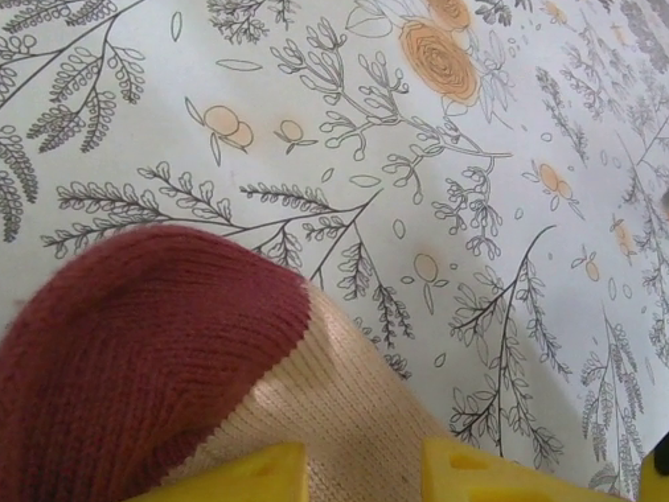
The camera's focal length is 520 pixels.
Of the two, pixel [328, 147] and pixel [110, 173], the farther is pixel [328, 147].
Looking through the camera, pixel [382, 407] is about 5 inches away.
Looking at pixel [455, 41] and pixel [45, 106], the one further back is pixel [455, 41].
Seen from the camera, pixel [534, 497] lies at a depth of 3 inches.
